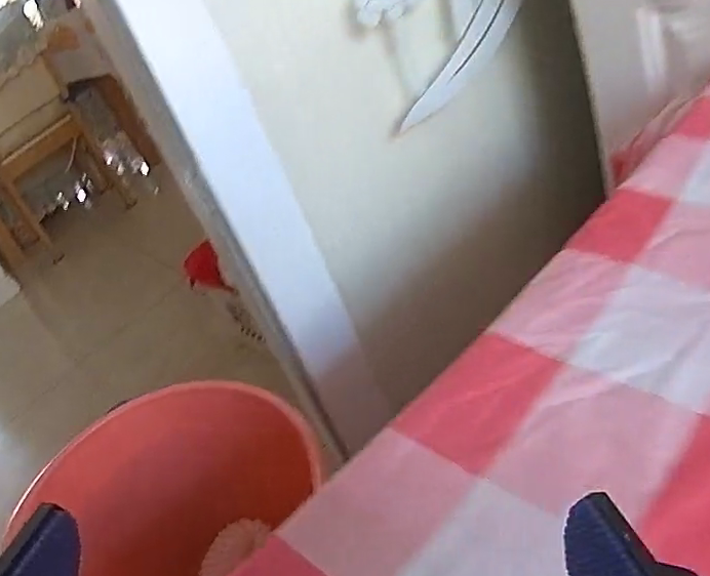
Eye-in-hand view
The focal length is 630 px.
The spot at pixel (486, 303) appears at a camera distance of 63 centimetres.
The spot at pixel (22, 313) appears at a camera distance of 189 centimetres.
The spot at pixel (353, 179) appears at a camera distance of 48 centimetres.
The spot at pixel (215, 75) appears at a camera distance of 35 centimetres.
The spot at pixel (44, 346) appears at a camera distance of 164 centimetres.
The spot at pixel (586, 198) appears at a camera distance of 69 centimetres.
